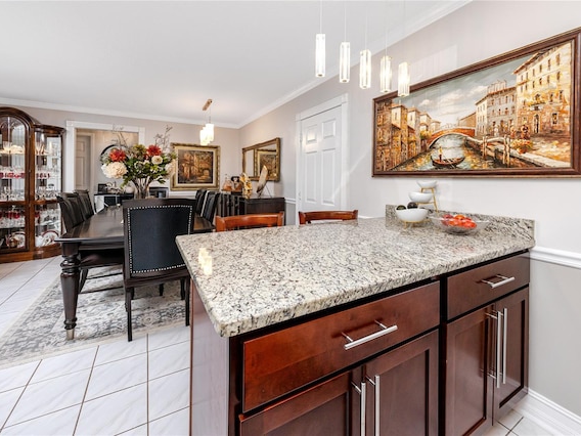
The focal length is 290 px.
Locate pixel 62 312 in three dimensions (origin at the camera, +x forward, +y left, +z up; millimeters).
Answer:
(2667, 2004, -836)

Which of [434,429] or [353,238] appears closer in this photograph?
[434,429]

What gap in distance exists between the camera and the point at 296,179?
12.6ft

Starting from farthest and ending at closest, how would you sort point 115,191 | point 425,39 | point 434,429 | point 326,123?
point 115,191
point 326,123
point 425,39
point 434,429

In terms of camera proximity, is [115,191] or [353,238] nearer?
[353,238]

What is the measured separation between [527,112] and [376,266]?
1.31 meters

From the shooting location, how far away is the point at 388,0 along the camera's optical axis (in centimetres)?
191

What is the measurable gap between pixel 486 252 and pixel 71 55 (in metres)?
3.80

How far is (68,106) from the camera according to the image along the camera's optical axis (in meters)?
4.82

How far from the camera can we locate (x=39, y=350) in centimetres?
209

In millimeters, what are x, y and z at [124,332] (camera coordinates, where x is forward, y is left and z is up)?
(2335, 1289, -890)

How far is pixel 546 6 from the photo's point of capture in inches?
56.3

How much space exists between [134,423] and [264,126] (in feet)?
13.8

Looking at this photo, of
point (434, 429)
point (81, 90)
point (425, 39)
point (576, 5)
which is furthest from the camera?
point (81, 90)

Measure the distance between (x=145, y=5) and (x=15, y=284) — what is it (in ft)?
10.9

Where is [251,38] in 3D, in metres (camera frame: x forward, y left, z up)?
(2.49, 0.33, 1.52)

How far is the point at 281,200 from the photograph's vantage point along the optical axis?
4.19 meters

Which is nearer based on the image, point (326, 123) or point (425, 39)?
point (425, 39)

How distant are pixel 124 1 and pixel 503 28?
240cm

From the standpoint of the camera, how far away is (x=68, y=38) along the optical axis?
2.56 m

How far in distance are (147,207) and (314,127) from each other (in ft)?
6.85

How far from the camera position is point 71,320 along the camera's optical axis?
220 centimetres

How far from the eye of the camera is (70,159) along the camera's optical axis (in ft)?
16.0
